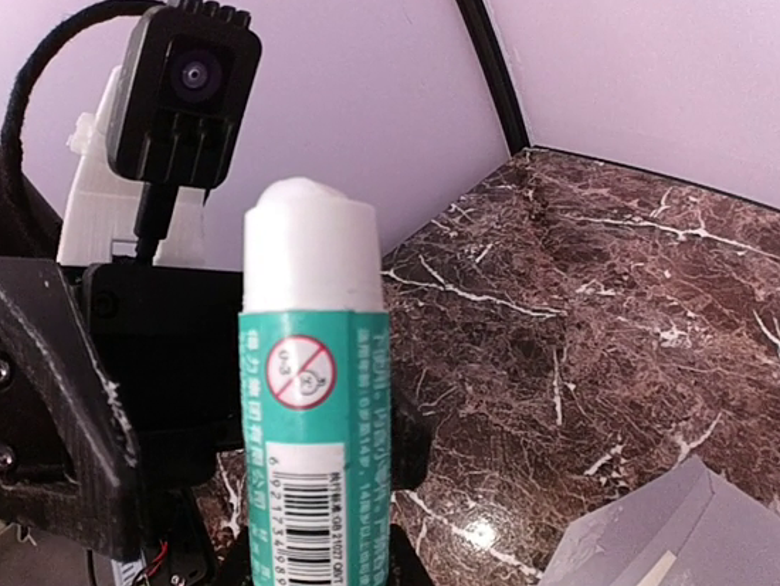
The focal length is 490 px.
From the camera's view, to which side is the envelope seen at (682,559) displaced from the gripper, right or left?

Right

Which way should the envelope be pushed to move it toward the nearest side edge of the photo, left or right?

Right

